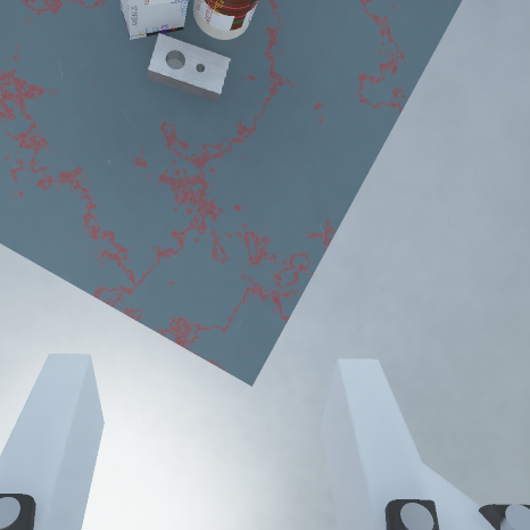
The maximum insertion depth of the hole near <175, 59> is 0.014 meters.
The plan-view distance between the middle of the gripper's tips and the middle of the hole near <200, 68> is 0.212 meters.
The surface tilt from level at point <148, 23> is 90 deg.
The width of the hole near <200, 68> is 0.007 meters.
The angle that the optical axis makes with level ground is 75 deg.
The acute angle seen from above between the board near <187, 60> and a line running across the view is 15 deg.
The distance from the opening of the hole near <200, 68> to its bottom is 0.012 meters.
